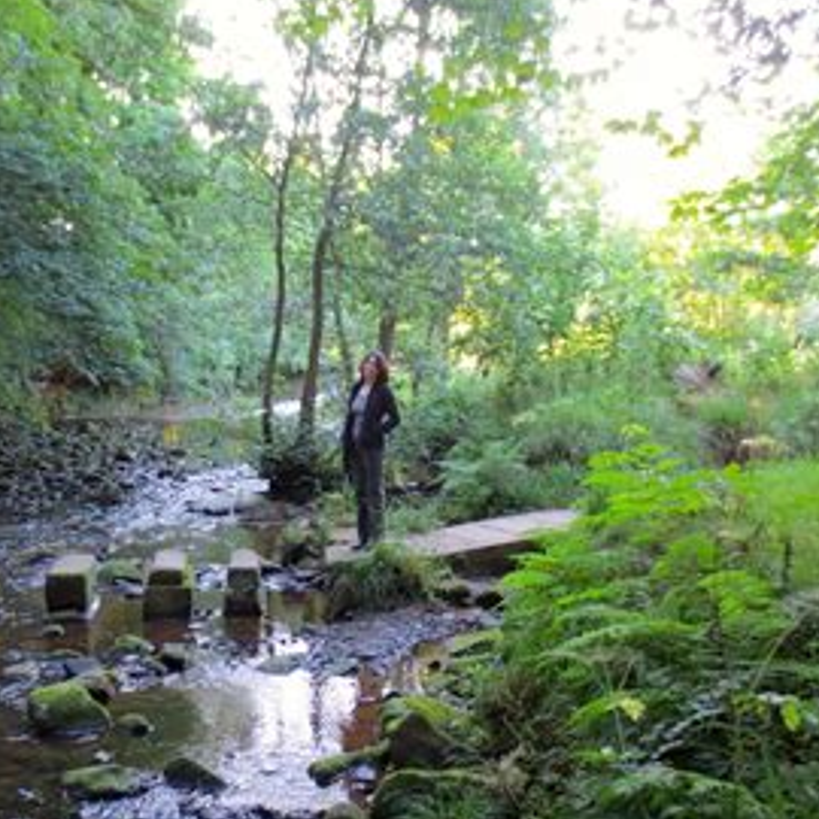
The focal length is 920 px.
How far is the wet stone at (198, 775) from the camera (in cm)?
487.1
